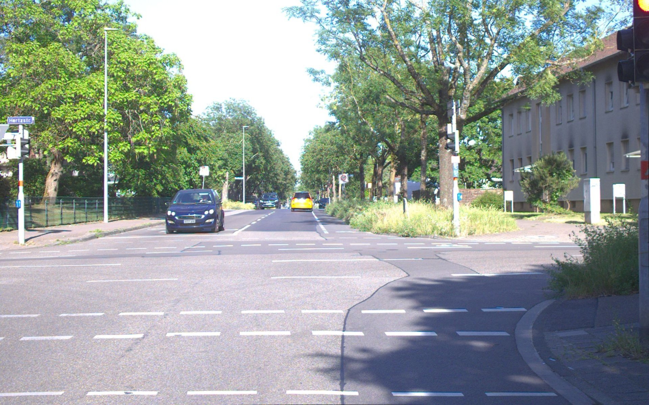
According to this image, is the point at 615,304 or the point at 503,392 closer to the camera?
the point at 503,392

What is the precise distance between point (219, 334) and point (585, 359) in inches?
141

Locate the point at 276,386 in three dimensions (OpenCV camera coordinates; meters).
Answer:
(-0.34, 1.39, 8.62)

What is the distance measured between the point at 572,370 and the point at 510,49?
88.8 ft

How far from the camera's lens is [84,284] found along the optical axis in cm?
1797

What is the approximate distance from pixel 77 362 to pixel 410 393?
299 centimetres

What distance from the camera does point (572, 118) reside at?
6094cm

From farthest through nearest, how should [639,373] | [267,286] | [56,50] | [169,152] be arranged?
[169,152] → [56,50] → [267,286] → [639,373]

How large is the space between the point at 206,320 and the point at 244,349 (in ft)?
7.76

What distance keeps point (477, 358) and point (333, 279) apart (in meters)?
8.37

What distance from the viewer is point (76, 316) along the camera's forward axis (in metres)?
13.3

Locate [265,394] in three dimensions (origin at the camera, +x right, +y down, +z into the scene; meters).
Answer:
(-0.41, 1.41, 8.37)

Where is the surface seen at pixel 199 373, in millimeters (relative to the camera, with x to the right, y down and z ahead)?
(-972, 1387, 9201)

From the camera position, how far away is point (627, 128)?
51924mm

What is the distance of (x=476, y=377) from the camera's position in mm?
9090

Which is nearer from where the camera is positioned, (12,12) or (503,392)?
(503,392)

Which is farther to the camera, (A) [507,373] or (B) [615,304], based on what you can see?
(B) [615,304]

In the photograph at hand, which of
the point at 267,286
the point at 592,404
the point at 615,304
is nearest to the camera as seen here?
the point at 592,404

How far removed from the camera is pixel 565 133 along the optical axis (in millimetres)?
61501

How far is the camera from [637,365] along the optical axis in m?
9.33

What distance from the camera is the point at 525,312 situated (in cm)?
1329

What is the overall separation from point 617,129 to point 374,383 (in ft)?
152

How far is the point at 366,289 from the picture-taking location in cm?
1615
